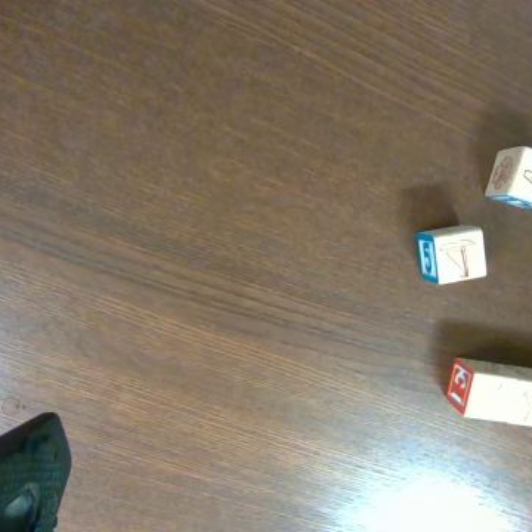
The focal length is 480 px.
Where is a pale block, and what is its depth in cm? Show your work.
Position in the image: (451, 253)
Edges: (420, 258), (483, 250)
Span in the image = sqrt((483 - 420)**2 + (258 - 250)**2) = 64 px
Real span ~ 3.7 cm
Depth = focal length * real span / span in the image = 480 * 3.7 / 64 = 27.8 cm
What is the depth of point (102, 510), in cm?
30.8
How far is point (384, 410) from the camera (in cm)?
32.3
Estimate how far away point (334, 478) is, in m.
0.33
